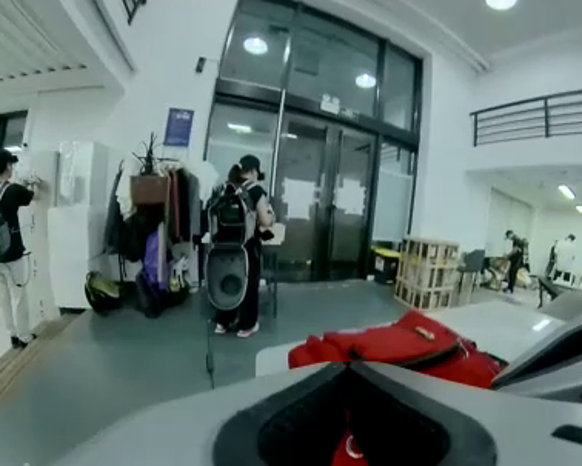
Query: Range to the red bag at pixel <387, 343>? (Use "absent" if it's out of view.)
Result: 0.30m.
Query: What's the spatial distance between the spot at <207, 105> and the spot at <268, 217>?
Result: Close to 1.80m.
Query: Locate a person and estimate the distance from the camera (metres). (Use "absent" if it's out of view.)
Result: <236, 242>, 1.71m
